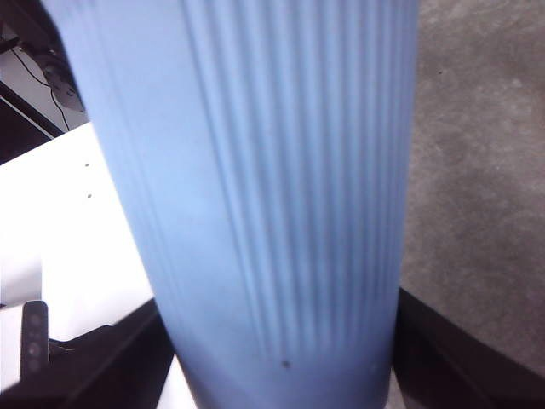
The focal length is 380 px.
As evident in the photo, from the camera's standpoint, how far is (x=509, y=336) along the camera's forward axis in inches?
10.34

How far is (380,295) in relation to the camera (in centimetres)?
8.6

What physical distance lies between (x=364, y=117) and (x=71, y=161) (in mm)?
510

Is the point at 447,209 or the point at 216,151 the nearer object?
the point at 216,151

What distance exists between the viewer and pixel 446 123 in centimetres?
35.5

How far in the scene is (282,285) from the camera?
2.91 inches

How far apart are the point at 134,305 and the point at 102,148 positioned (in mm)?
328

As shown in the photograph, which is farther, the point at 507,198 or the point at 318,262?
the point at 507,198

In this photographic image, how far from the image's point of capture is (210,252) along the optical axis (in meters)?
0.072

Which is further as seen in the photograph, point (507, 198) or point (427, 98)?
point (427, 98)

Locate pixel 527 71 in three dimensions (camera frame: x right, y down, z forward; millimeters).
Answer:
(229, -122, 357)

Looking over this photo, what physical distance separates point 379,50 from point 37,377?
0.086m

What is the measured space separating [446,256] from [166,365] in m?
0.249

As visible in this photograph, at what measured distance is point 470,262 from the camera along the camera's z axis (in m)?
0.292

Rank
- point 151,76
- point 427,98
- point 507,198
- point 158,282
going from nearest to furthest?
point 151,76 < point 158,282 < point 507,198 < point 427,98

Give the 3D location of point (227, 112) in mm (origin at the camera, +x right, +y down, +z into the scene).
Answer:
(-8, -14, 60)

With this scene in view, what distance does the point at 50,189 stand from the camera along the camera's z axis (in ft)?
1.564

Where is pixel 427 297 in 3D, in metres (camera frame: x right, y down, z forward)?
(0.111, 0.070, 0.289)

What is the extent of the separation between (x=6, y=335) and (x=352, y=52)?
30.3cm

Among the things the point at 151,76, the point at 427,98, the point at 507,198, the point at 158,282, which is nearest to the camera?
the point at 151,76

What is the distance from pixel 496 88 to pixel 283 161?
1.211 feet

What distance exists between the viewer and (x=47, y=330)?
26.9 cm

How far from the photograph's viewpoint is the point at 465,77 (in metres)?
0.374
